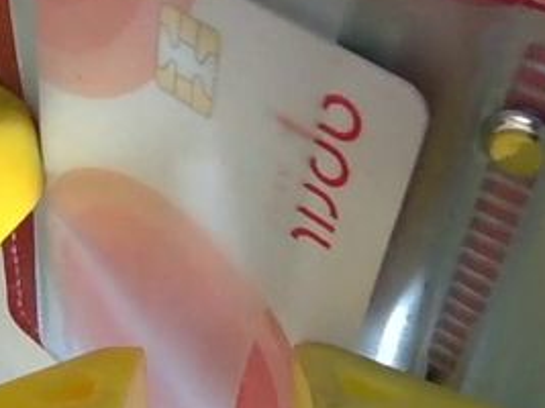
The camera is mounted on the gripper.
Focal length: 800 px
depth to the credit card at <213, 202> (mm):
96
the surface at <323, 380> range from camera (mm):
84
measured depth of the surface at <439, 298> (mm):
84
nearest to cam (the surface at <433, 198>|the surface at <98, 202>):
surface at <433, 198>
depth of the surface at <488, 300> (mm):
80
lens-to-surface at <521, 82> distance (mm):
67
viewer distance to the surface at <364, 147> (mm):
78
